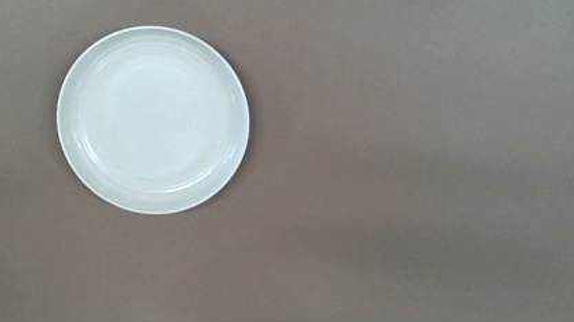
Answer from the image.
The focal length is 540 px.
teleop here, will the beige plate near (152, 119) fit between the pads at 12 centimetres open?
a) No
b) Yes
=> a
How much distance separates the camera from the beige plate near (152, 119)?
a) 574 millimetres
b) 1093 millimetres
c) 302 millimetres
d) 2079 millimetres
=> a
